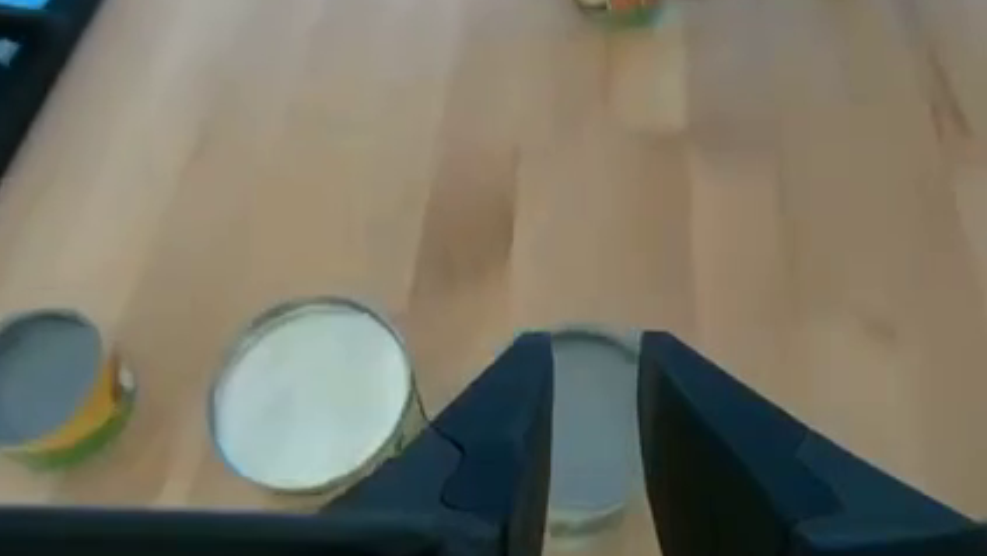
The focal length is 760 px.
Compute the distance along the gripper's forward axis from the finger tips to the can at (43, 384). Answer in cm. Round it. Use a full sentence.
In the pointing direction, the distance still to close between the jaws and the can at (43, 384) is 18 centimeters.

For a straight-on approach to the can at (43, 384), what lateral and vertical repositioning does the gripper need first, in cm? Round it. Use a full sentence.
Centering the claw on the can at (43, 384) means moving it 22 centimeters left and 12 centimeters down.

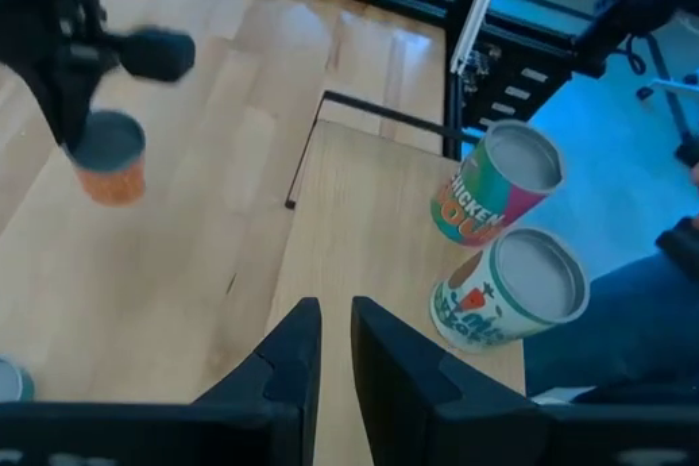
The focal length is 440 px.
Compute the distance along the gripper's forward axis from the finger tips to the can at (509, 174). Answer in cm. Round it. Use a full sentence.
In the pointing direction, the distance still to close between the jaws and the can at (509, 174) is 21 centimeters.

